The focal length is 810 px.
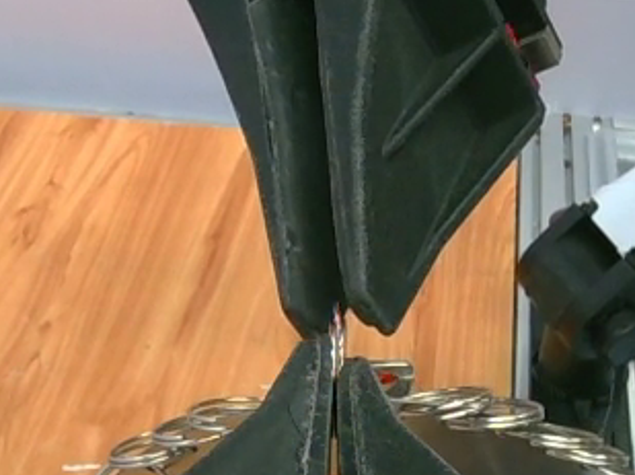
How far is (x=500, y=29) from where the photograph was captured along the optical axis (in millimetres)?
187

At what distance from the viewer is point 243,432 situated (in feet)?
0.33

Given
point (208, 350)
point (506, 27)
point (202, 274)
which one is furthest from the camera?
point (202, 274)

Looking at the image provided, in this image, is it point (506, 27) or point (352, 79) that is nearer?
point (352, 79)

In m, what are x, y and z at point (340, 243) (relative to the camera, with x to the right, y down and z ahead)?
(0.004, 0.001, 0.157)

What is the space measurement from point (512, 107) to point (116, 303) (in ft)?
1.69

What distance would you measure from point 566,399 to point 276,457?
515 mm

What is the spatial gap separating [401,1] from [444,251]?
519mm

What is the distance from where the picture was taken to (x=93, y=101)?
2.933 ft

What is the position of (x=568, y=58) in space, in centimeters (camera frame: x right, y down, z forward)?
(23.8, -17.0, 76.2)

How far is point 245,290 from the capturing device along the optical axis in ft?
2.17

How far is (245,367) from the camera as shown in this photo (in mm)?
611

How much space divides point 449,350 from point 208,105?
407mm

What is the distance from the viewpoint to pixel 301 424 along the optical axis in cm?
10.2

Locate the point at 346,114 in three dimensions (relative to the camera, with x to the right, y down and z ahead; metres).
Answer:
(0.006, -0.025, 0.162)

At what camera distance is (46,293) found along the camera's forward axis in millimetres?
669

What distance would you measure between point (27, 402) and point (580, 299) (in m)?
0.40

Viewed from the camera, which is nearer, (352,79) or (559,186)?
(352,79)

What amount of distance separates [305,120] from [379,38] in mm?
24

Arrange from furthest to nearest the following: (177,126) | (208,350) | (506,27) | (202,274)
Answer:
(177,126), (202,274), (208,350), (506,27)

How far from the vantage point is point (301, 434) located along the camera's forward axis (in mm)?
98

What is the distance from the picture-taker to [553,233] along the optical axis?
1.659 feet
